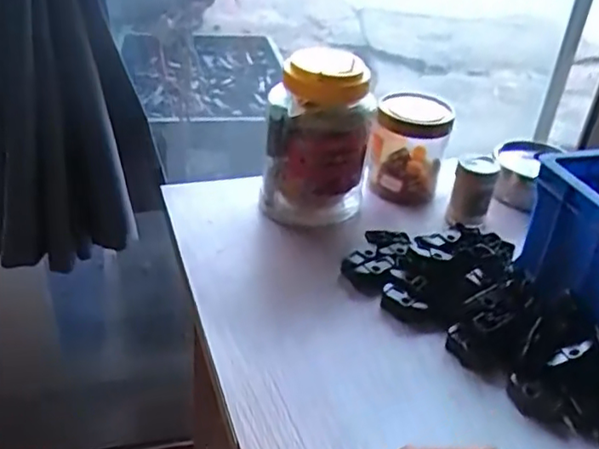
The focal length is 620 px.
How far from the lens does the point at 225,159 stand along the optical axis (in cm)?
127.0

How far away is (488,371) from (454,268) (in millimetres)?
95

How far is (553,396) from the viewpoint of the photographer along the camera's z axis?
1.561ft

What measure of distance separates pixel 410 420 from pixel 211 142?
88.2cm

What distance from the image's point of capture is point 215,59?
1686 mm

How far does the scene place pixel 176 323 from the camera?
123.7 centimetres

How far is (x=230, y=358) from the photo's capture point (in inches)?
20.15

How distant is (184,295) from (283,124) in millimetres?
603

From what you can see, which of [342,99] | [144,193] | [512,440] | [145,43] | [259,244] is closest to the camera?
[512,440]

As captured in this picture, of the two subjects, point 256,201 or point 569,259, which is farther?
point 256,201

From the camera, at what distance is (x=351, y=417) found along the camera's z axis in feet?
1.56

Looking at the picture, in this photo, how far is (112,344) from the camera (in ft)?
4.22

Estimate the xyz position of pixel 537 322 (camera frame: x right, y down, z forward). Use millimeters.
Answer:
(196, 81, 512)

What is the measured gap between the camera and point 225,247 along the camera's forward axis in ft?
2.08

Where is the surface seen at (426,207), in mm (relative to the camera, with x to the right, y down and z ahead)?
(149, -20, 725)

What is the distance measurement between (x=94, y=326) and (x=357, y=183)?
0.77 meters

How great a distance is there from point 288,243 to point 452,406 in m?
0.27

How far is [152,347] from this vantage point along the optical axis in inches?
51.41

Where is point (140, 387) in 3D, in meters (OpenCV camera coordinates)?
(-0.354, 0.364, 1.384)

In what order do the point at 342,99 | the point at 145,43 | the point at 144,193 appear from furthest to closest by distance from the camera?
1. the point at 145,43
2. the point at 144,193
3. the point at 342,99

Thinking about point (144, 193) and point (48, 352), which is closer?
point (144, 193)

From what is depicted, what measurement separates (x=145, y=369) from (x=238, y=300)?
2.793 feet

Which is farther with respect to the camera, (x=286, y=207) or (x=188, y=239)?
(x=286, y=207)
